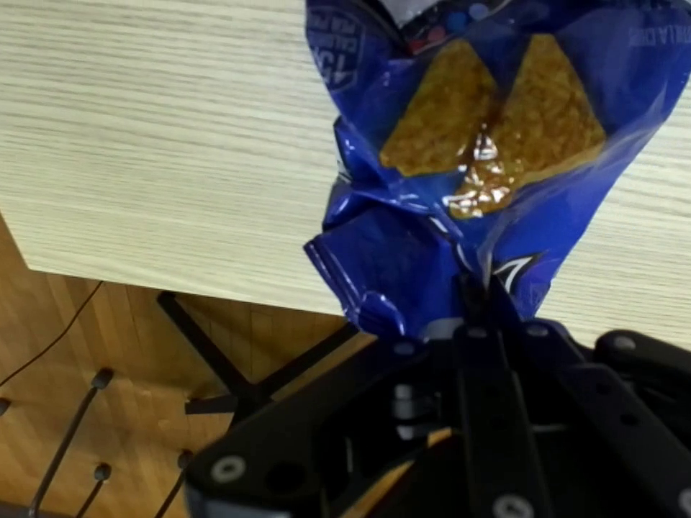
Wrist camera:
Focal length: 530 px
How far is the point at [10, 204] from me, looking through this camera? (in cm) Answer in JSON. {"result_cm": 29.3}
What depth would a depth sensor at the camera report for the point at [61, 135]? (in cm) Answer in JSON. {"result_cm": 25.6}
What's the 3D distance the point at [495, 462] to the point at [10, 204]? (in cm) Answer in JSON. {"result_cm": 30.1}
Please report how much more distance separates the camera from the point at [103, 286] than from the point at [495, 462]. (in cm) Answer in JSON. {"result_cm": 139.5}
between the point at [194, 324] and the point at [427, 432] which is further from camera
Answer in JSON. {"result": "point at [194, 324]"}
Please tell me the depth of the point at [124, 149] as seen from the camera. (in cm) Answer in JSON. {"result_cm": 25.4}
